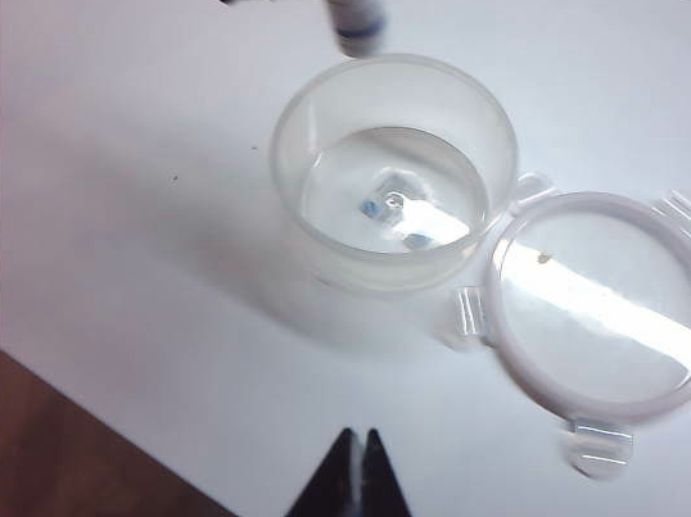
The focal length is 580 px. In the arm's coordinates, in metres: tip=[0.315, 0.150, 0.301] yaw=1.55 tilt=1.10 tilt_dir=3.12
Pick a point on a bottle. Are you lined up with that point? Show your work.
Bottle: pixel (358, 23)
Where the gripper would land if lowered vertically: below the picture
Error right in the picture: about -0.025 m
Error up in the picture: about 0.226 m
Picture right, in the arm's axes = (cos(yaw), sin(yaw)) = (cos(1.55), sin(1.55)) = (0.021, 1.000)
Picture up, in the arm's axes = (-sin(yaw), cos(yaw)) = (-1.000, 0.021)
Move = error right * picture right + error up * picture up = -0.025 * (0.021, 1.000) + 0.226 * (-1.000, 0.021) = (-0.227, -0.020) m
Target = tip + move = (0.315, 0.150) + (-0.227, -0.020) = (0.088, 0.130) m
Distance to move = sqrt((-0.227)^2 + (-0.020)^2) = 0.228 m
Lined up (within 0.02 m)? 0.228 >= 0.02, so no
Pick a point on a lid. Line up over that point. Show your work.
Lid: pixel (608, 303)
Where the gripper would land if lowered vertically: below the picture
Error right in the picture: about 0.138 m
Error up in the picture: about 0.136 m
Picture right, in the arm's axes = (cos(yaw), sin(yaw)) = (cos(1.55), sin(1.55)) = (0.021, 1.000)
Picture up, in the arm's axes = (-sin(yaw), cos(yaw)) = (-1.000, 0.021)
Move = error right * picture right + error up * picture up = 0.138 * (0.021, 1.000) + 0.136 * (-1.000, 0.021) = (-0.133, 0.141) m
Target = tip + move = (0.315, 0.150) + (-0.133, 0.141) = (0.182, 0.291) m
Distance to move = sqrt((-0.133)^2 + 0.141^2) = 0.194 m
Lined up to begin with (within 0.02 m)? 0.194 >= 0.02, so no
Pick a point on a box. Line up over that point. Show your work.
Box: pixel (393, 171)
Where the gripper would land if lowered vertically: below the picture
Error right in the picture: about -0.011 m
Error up in the picture: about 0.236 m
Picture right, in the arm's axes = (cos(yaw), sin(yaw)) = (cos(1.55), sin(1.55)) = (0.021, 1.000)
Picture up, in the arm's axes = (-sin(yaw), cos(yaw)) = (-1.000, 0.021)
Move = error right * picture right + error up * picture up = -0.011 * (0.021, 1.000) + 0.236 * (-1.000, 0.021) = (-0.236, -0.006) m
Target = tip + move = (0.315, 0.150) + (-0.236, -0.006) = (0.079, 0.144) m
Distance to move = sqrt((-0.236)^2 + (-0.006)^2) = 0.236 m
Lined up to begin with (within 0.02 m)? 0.236 >= 0.02, so no
